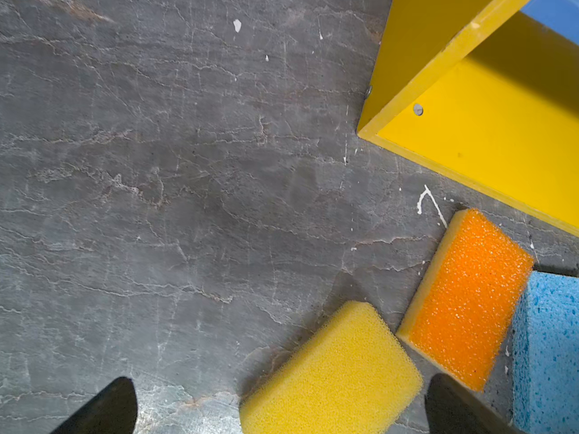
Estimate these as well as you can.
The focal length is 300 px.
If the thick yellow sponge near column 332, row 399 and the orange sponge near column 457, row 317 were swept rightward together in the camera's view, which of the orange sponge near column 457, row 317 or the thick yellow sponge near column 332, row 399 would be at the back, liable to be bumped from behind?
the thick yellow sponge

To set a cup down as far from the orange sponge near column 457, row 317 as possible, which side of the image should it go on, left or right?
left

